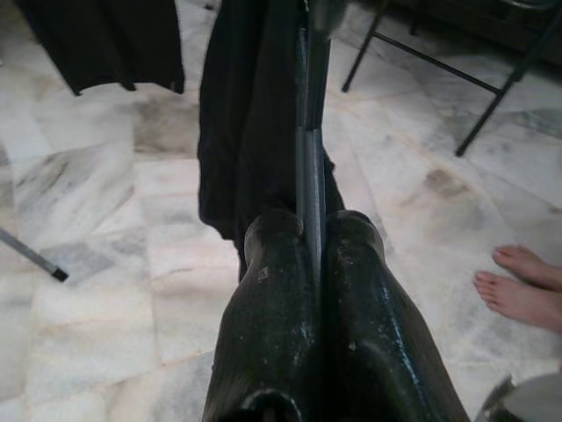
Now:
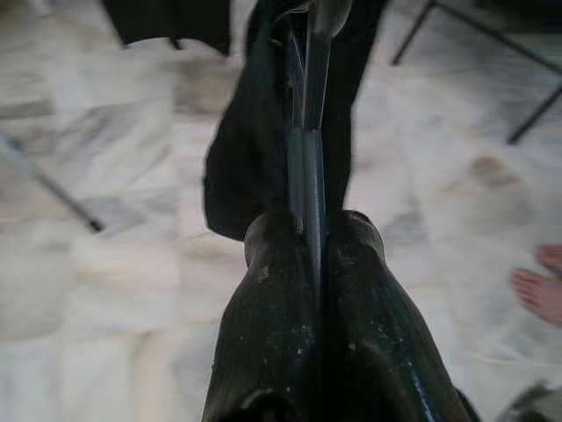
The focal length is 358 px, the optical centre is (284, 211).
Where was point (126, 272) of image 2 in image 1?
[96, 320]
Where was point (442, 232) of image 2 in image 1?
[406, 245]
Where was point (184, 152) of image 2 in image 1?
[148, 191]
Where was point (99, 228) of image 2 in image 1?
[63, 277]
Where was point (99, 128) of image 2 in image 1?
[58, 175]
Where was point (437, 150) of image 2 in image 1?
[393, 167]
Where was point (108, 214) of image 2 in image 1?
[72, 261]
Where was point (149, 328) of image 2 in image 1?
[125, 375]
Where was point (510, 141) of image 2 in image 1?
[458, 153]
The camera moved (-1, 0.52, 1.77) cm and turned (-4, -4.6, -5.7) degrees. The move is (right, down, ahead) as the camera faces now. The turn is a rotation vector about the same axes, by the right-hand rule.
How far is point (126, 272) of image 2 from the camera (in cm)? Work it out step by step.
Same point in image 1: (96, 320)
Lens distortion: small
Without the rotation = (96, 320) rotated by (4, 4.6, 5.7) degrees = (126, 273)
Shift in y = 273 - 272 = 1 px, too small to triangulate
Depth by eye ≈ 84.7 cm
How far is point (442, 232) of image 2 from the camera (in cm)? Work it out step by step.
Same point in image 1: (406, 245)
Lens distortion: small
Without the rotation = (406, 245) rotated by (4, 4.6, 5.7) degrees = (435, 234)
Shift in x = 435 - 442 = -7 px, too small to triangulate
Depth by eye ≈ 87.8 cm
